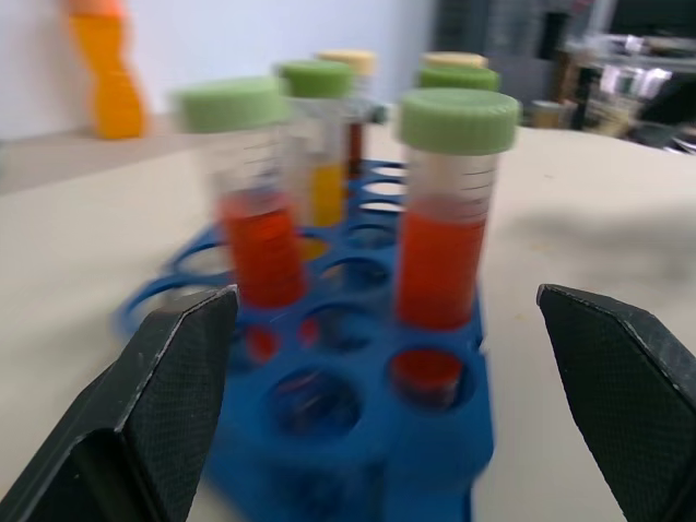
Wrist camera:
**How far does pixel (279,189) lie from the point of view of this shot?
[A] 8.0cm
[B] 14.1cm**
[B]

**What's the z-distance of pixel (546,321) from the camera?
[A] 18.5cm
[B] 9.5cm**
[B]

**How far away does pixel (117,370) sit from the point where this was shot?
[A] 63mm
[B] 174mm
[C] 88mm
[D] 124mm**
[A]

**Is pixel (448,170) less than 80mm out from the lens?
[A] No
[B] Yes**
[A]

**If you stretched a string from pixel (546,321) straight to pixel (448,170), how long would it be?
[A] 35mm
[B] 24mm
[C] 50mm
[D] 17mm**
[C]

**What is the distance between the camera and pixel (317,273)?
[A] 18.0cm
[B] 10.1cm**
[A]

